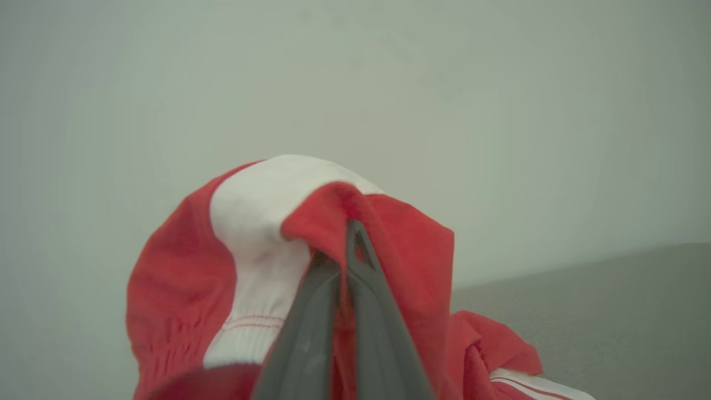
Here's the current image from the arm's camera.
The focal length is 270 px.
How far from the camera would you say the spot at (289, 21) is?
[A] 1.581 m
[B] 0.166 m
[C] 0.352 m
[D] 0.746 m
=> C
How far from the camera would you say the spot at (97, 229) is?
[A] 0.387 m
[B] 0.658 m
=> A
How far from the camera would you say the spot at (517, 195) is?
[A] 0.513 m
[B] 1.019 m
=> A
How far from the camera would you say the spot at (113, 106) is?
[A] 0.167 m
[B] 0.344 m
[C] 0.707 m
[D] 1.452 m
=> B
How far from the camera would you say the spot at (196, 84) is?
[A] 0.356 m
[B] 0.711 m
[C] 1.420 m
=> A
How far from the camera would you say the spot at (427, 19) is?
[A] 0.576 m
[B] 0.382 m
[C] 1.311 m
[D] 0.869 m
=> B
